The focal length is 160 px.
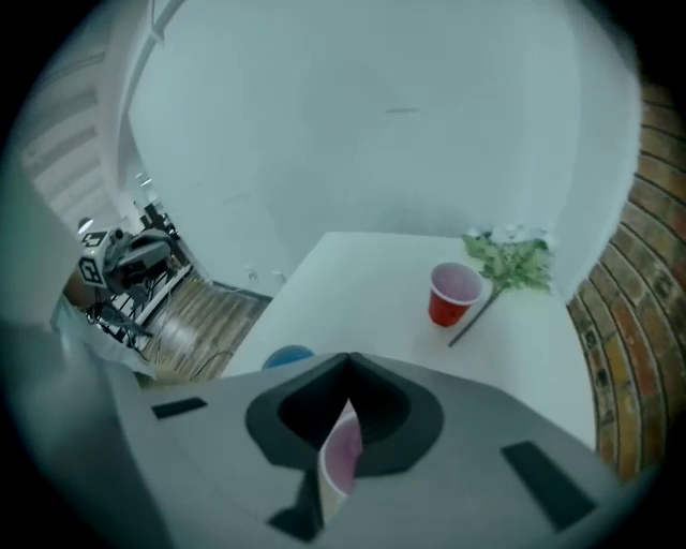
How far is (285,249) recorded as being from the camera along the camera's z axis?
778 mm

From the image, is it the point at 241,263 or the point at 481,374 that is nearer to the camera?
the point at 481,374

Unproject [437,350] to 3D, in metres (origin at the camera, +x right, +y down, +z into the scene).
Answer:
(0.122, 0.106, 0.195)

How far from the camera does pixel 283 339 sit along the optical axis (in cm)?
25.0

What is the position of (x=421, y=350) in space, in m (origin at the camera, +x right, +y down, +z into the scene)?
(0.100, 0.107, 0.201)

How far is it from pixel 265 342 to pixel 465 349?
0.32m

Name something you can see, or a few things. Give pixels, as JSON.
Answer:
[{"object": "red cup", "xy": [341, 458]}]

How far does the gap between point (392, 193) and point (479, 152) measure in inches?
10.40

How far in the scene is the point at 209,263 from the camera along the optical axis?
1354mm

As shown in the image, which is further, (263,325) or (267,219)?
(267,219)

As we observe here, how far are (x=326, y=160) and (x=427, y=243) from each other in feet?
1.27

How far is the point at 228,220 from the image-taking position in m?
0.79

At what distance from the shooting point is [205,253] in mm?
1241

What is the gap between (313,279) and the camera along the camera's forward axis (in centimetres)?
34.7

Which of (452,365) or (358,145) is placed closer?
(452,365)

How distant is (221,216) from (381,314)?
105.8 centimetres

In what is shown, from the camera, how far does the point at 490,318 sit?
0.20 m

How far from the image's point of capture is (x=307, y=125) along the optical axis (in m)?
0.38
